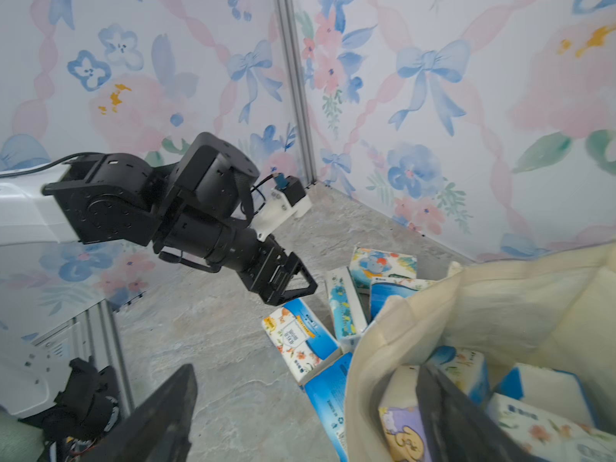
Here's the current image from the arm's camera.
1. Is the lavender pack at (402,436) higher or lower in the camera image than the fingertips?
In the camera image, the lavender pack at (402,436) appears lower than the fingertips.
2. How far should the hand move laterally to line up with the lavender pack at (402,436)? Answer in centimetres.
From here, 8 centimetres to the right.
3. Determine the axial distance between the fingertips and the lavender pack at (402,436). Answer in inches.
Approximately 3 inches.
